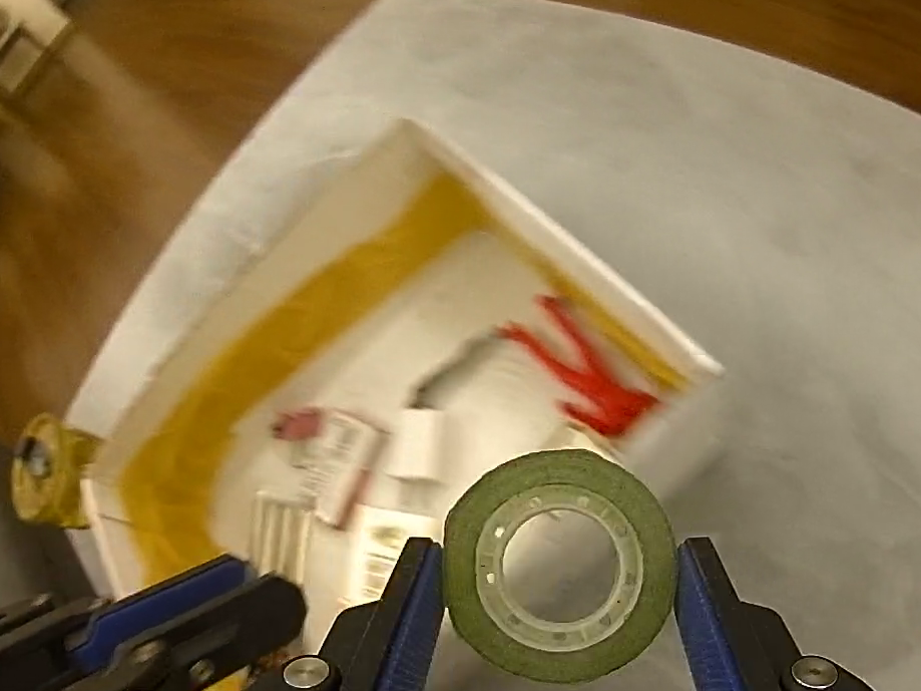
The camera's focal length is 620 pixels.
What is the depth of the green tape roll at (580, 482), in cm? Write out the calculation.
Real size ~ 4.7 cm
Edge pixels: (559, 450), (559, 682)
Apparent size = 682 - 450 = 232 px
Distance from the camera = focal length * real size / apparent size = 620 * 4.7 / 232 = 12.6 cm
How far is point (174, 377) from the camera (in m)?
0.32
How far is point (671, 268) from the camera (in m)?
0.38
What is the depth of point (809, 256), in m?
0.36
